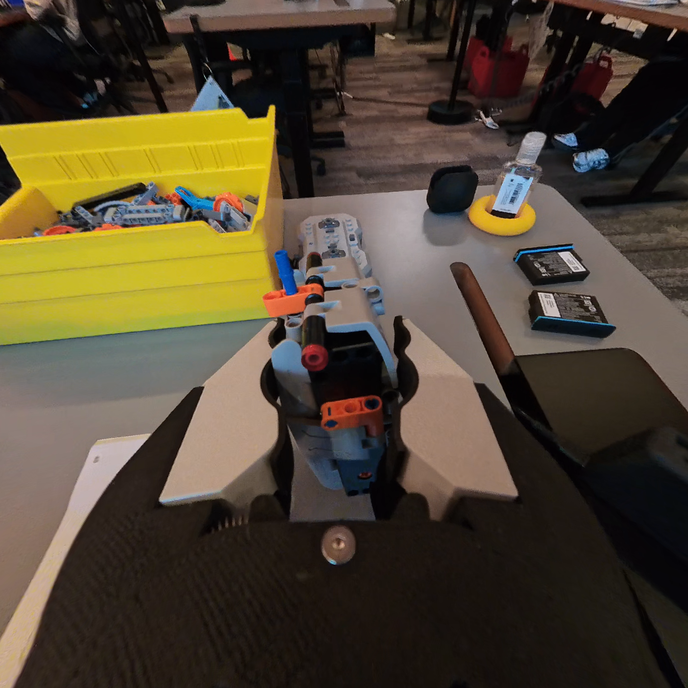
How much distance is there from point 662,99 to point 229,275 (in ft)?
8.39

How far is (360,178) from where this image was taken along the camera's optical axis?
1.91 meters

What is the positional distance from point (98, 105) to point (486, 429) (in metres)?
4.11

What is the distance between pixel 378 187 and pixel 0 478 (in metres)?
2.02

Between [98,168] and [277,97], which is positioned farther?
[277,97]

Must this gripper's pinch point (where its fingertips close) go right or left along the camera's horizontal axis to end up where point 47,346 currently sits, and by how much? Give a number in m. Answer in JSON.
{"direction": "left", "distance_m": 0.256}

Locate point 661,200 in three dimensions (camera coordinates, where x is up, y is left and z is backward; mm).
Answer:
(810, -1798, -1633)

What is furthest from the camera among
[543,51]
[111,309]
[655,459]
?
[543,51]

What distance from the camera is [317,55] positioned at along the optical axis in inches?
146.77

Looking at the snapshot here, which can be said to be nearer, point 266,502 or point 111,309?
point 266,502

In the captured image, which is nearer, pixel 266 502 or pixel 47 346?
pixel 266 502

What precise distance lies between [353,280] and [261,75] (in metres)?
1.85

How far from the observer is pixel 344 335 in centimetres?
9.5

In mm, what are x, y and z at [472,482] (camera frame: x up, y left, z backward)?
(-31, -28, -64)

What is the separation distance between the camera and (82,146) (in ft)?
0.98

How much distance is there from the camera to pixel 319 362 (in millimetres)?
84

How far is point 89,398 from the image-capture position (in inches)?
8.62

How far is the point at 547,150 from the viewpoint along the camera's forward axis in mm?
2041

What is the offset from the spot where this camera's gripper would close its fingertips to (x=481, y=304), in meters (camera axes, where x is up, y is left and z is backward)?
(0.023, -0.127, -0.110)

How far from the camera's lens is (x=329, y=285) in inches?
4.50

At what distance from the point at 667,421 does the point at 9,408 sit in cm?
46.7

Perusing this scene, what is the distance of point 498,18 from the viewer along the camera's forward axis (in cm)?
255.6

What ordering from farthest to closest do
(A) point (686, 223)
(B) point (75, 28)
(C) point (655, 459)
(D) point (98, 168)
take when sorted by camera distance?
(B) point (75, 28) > (A) point (686, 223) > (D) point (98, 168) > (C) point (655, 459)

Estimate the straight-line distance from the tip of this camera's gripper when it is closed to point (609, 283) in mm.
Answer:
282

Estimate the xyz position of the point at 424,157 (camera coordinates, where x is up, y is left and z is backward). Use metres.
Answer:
(1.327, -0.572, -2.053)

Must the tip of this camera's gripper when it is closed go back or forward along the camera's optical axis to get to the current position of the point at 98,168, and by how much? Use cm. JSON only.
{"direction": "forward", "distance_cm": 16.3}

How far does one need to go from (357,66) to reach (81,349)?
191.61 inches
